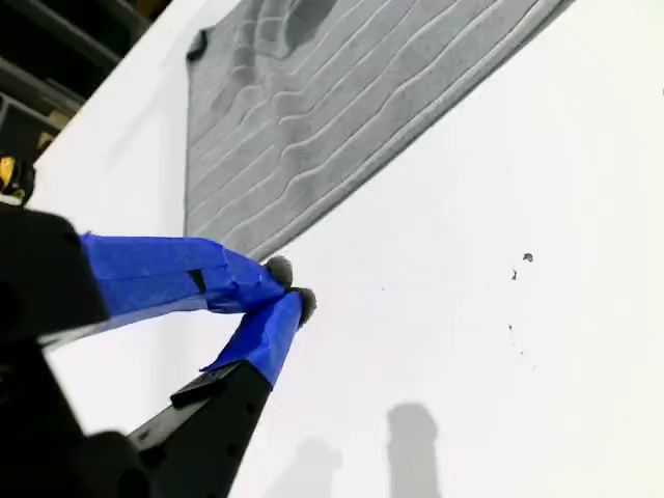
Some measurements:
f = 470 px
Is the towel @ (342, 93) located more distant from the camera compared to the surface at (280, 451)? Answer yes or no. yes
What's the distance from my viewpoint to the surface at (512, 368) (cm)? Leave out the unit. 16.7
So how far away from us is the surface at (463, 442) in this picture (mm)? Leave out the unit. 169
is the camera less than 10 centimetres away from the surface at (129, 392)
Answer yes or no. no
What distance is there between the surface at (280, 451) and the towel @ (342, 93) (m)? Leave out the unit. 0.208
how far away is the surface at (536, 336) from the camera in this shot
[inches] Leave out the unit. 6.5
